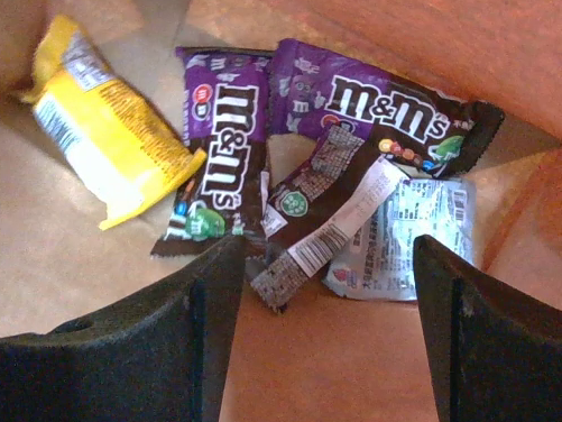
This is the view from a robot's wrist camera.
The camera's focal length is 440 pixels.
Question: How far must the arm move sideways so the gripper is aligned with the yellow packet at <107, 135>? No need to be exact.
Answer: 11 centimeters to the left.

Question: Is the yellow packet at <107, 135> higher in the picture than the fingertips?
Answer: Yep.

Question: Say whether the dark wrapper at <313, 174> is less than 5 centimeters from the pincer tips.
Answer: Nope.

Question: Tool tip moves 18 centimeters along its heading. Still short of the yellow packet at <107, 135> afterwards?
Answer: Nope.

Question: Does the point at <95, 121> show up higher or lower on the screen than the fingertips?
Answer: Higher.

